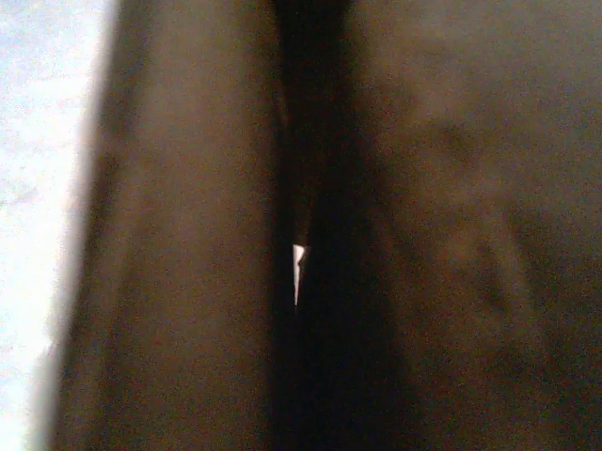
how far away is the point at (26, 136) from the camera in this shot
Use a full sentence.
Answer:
Looking through the camera, the point at (26, 136) is about 7.6 in away.
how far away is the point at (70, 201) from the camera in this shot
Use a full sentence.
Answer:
Looking through the camera, the point at (70, 201) is about 8.2 in away.
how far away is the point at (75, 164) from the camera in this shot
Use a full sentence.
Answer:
Looking through the camera, the point at (75, 164) is about 8.1 in away.
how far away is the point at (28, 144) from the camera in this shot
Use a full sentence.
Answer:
Looking through the camera, the point at (28, 144) is about 7.7 in away.
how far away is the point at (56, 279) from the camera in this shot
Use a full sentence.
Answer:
Looking through the camera, the point at (56, 279) is about 8.5 in away.
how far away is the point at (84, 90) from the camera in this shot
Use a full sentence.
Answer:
Looking through the camera, the point at (84, 90) is about 7.8 in away.
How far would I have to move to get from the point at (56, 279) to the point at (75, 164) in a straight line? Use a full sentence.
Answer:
Taking depth into account, the point at (56, 279) and the point at (75, 164) are 2.7 in apart.
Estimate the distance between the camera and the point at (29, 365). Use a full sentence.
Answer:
Looking through the camera, the point at (29, 365) is about 8.7 in away.
